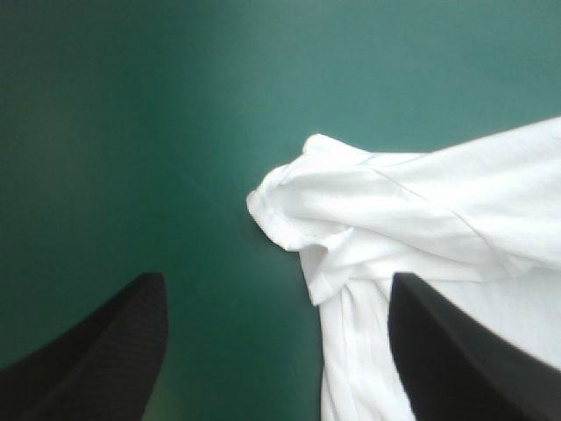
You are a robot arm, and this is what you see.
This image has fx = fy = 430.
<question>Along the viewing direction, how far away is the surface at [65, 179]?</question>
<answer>385 millimetres</answer>
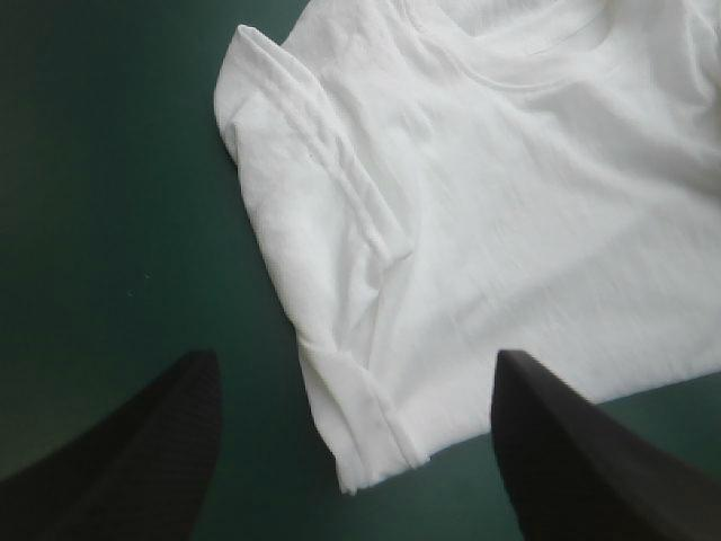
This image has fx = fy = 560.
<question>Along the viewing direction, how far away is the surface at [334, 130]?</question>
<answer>354 millimetres</answer>
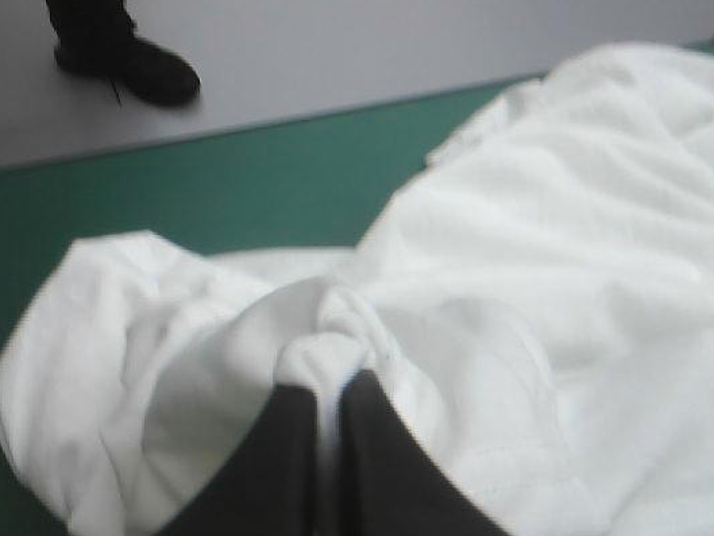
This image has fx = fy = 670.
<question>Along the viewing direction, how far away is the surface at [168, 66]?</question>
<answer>975 millimetres</answer>
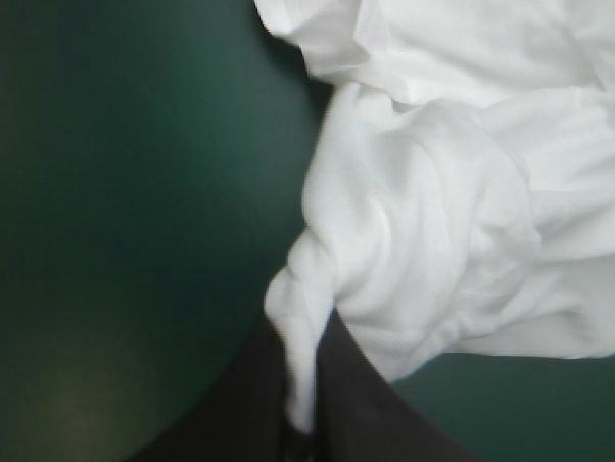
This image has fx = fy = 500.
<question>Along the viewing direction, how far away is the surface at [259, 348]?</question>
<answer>95 millimetres</answer>
